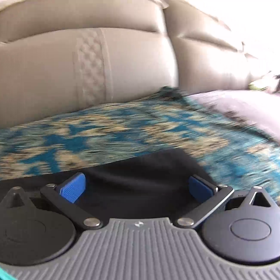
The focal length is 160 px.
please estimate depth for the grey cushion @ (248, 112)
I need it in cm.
43.5
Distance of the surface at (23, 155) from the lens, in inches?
7.1
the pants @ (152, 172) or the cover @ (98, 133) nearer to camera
pants
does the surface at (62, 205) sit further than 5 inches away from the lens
No.
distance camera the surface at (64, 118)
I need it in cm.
31.0
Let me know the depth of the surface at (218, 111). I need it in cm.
46.7
